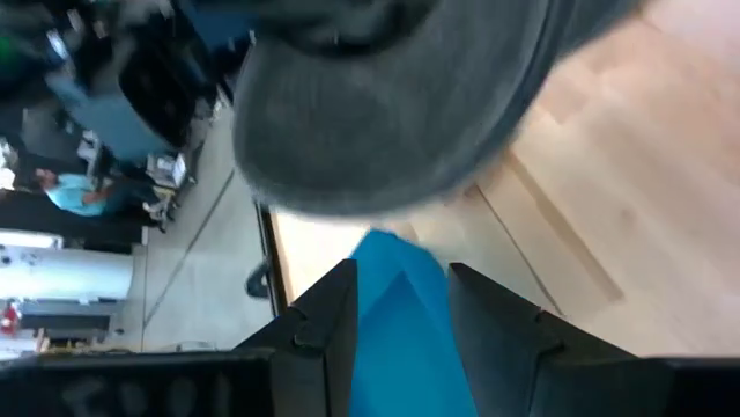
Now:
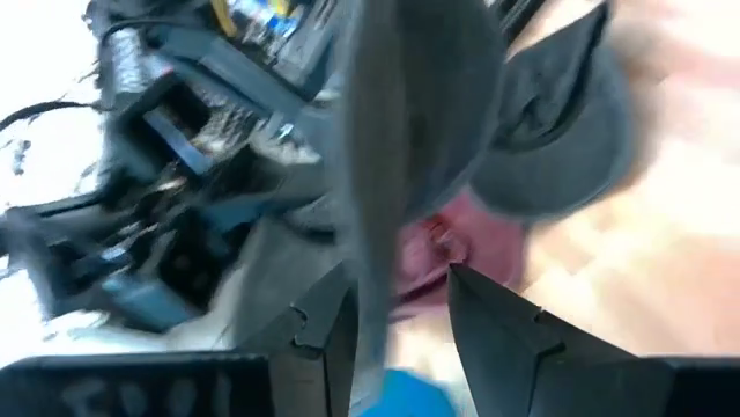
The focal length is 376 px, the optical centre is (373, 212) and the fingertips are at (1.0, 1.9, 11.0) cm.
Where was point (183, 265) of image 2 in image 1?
[147, 86]
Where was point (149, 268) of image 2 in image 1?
[110, 79]
